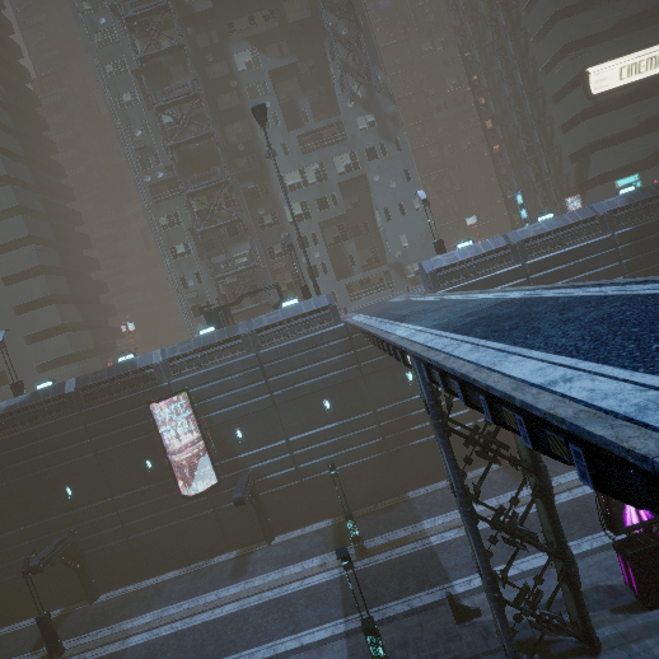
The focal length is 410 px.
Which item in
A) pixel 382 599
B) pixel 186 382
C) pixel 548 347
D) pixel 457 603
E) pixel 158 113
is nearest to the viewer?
pixel 548 347

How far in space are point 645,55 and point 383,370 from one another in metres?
37.7

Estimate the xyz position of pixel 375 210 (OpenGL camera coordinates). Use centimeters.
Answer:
(459, 1193, -4087)

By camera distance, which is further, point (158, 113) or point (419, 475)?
point (158, 113)

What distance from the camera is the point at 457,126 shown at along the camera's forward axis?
64.3 m

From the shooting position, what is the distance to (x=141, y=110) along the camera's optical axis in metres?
38.1

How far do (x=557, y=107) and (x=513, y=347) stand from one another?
147 ft

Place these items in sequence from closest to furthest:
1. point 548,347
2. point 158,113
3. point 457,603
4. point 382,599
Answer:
point 548,347 → point 457,603 → point 382,599 → point 158,113

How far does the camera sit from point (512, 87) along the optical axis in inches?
1672

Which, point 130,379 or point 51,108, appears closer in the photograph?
point 130,379

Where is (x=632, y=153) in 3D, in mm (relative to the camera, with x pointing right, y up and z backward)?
(27696, 16140, -38069)

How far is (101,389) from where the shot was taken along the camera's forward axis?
26.1 m

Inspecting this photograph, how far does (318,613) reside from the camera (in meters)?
19.1

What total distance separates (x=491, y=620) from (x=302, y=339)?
16.6 m

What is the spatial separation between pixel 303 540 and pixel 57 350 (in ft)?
100

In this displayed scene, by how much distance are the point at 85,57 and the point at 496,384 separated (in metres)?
92.8

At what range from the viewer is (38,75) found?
6781cm

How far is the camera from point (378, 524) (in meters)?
24.5

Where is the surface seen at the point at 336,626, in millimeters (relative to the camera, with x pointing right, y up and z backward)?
(281, -13070, -18028)

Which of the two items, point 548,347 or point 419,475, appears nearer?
point 548,347

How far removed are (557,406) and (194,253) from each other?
3885 centimetres

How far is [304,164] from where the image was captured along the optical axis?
129 ft

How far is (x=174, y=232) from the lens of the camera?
39.0 metres
